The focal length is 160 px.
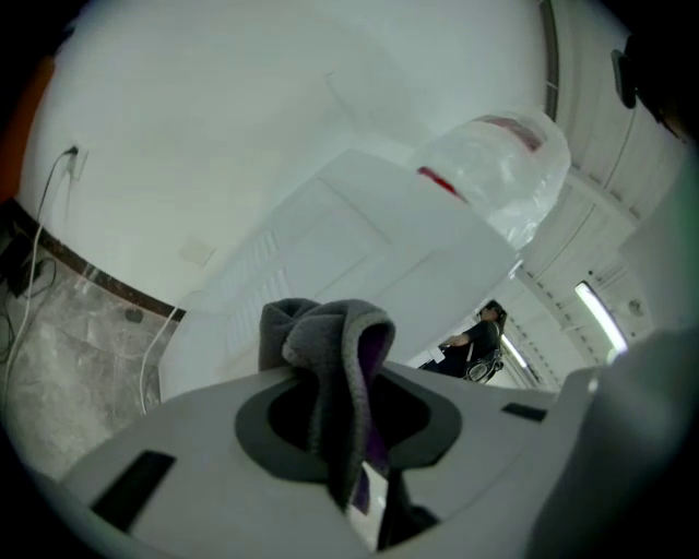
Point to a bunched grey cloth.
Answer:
[328,343]

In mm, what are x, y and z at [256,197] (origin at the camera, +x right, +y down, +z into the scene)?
(-236, -209, 358)

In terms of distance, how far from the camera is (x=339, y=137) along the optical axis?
34.9 centimetres

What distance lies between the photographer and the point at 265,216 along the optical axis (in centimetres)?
40.1

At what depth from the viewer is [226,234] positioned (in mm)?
377

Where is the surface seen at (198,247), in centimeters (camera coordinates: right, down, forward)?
(-41.6, -8.9, 35.4)

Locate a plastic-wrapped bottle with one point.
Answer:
[502,164]

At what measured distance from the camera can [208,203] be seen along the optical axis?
0.306m

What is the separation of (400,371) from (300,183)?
1.505ft

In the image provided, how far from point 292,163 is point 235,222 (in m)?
0.211

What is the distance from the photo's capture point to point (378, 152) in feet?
1.364

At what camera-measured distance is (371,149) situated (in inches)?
15.83

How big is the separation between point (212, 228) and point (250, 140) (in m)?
0.239

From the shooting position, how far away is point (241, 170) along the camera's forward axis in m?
0.302

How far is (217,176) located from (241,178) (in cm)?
5.7

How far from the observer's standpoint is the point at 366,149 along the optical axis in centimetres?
39.6
